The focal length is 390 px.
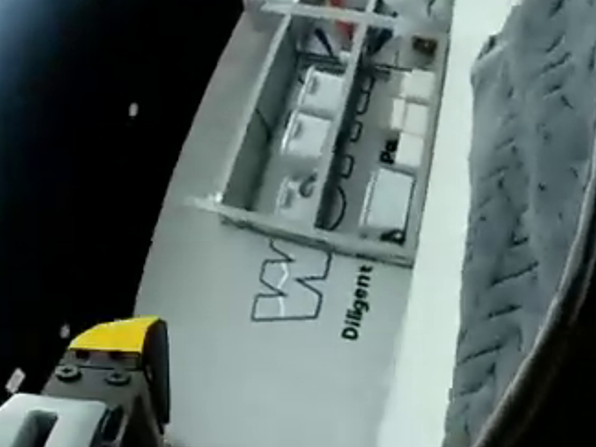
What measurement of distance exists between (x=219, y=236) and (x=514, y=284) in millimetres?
2854

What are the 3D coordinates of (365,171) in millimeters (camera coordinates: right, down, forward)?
(493, -377, 2820)

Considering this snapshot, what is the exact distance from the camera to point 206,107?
321.6 cm

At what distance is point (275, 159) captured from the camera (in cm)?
291.8

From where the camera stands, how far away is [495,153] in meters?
0.179

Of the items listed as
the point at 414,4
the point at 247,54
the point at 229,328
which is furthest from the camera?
the point at 247,54

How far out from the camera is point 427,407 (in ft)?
1.423

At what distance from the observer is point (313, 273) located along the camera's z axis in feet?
8.947

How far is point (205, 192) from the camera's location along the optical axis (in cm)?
302.3

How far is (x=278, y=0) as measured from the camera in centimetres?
260.6

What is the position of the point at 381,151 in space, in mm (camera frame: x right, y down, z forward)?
(624, -534, 2834)

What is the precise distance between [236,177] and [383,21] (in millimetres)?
1426

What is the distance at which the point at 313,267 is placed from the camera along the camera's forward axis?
107.77 inches

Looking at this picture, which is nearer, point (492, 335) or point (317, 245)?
point (492, 335)

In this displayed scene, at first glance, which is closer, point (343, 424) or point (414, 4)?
point (414, 4)

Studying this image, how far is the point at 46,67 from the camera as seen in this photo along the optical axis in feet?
5.813

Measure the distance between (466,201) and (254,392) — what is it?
8.022 feet

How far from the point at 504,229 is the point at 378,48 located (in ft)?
10.625

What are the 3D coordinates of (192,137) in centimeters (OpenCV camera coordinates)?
(-91.2, -69.4, 317.2)

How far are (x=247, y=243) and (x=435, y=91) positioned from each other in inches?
67.36

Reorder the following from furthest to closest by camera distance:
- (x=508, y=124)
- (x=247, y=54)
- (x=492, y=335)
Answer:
(x=247, y=54)
(x=508, y=124)
(x=492, y=335)

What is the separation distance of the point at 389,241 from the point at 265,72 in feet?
4.577

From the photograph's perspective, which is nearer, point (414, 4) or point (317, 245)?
point (414, 4)
